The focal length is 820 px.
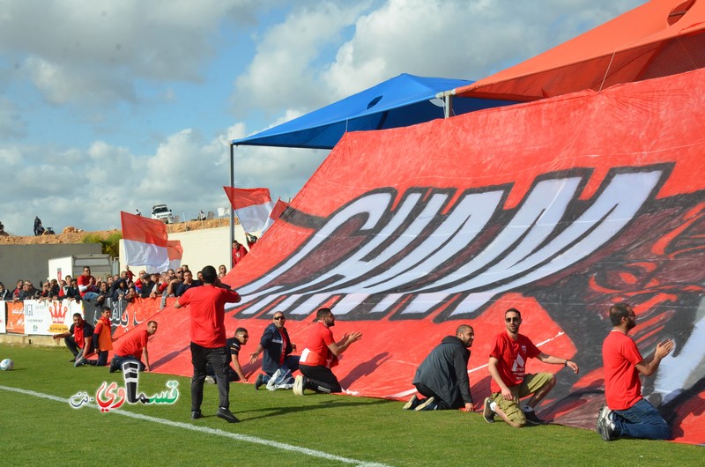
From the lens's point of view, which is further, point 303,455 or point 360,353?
point 360,353

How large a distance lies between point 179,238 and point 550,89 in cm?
2797

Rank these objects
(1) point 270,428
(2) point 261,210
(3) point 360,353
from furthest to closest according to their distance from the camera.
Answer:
(2) point 261,210, (3) point 360,353, (1) point 270,428

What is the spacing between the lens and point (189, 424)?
9.80m

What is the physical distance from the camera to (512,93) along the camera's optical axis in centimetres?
2081

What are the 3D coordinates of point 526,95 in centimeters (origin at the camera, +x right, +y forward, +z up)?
(462, 2164, 366)

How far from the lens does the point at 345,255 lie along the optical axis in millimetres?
19125

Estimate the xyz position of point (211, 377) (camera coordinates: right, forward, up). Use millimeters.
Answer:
(-2548, 14781, -2612)

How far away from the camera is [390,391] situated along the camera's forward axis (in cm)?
1236

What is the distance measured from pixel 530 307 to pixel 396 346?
2397 mm

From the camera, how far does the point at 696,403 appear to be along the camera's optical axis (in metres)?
8.98

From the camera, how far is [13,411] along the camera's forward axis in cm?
1140

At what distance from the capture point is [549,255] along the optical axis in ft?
46.3

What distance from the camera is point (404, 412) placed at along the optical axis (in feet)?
35.4

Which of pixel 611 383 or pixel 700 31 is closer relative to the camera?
pixel 611 383

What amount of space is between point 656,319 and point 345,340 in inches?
183

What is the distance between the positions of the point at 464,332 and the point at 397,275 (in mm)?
6006

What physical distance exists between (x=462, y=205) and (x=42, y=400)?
9.35 m

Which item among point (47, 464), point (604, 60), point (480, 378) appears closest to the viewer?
point (47, 464)

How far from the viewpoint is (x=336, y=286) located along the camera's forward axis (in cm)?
1730

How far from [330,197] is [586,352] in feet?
38.8

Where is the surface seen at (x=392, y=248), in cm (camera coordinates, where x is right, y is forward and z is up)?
(89, 1819, -32)
